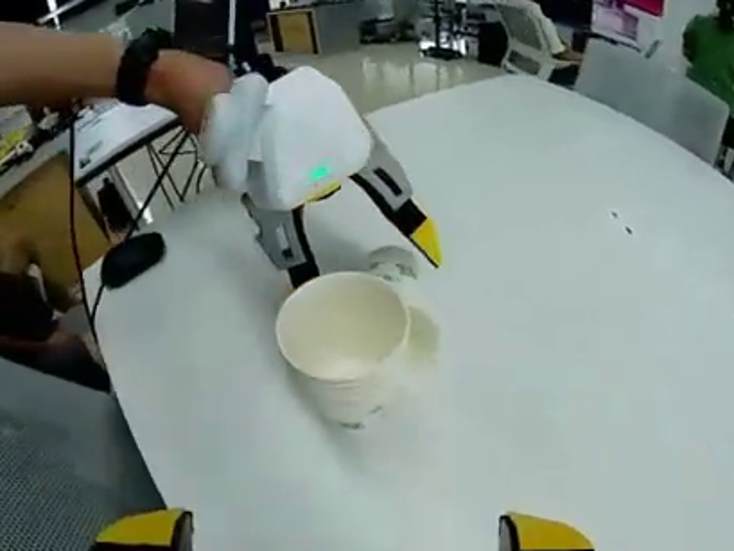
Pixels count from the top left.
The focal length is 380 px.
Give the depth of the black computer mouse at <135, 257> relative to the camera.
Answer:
approximately 417 millimetres
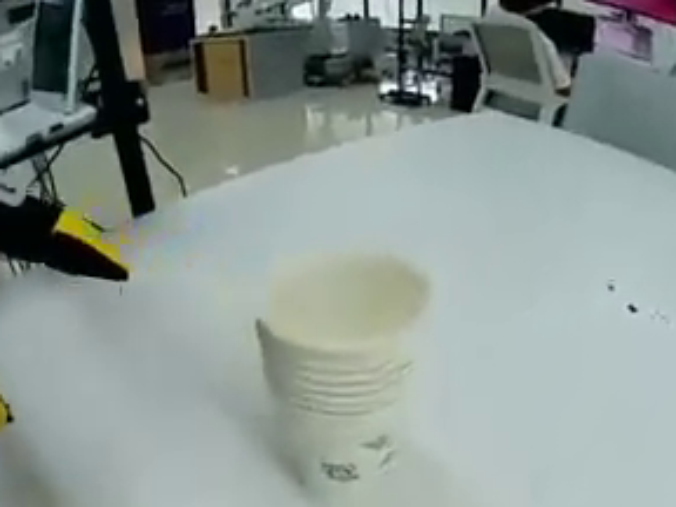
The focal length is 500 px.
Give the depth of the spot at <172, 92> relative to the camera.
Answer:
approximately 5788 millimetres
